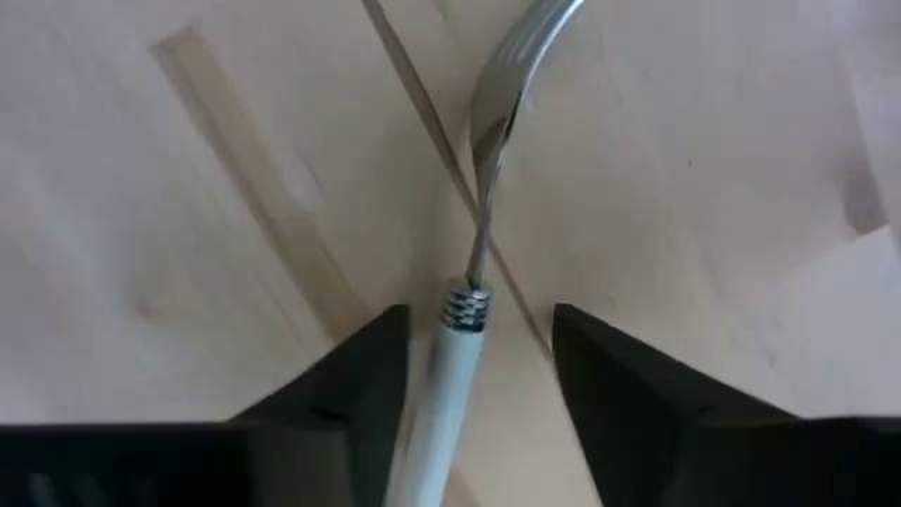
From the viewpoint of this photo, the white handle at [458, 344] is 10.1 cm away.
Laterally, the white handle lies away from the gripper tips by 0.8 cm left.
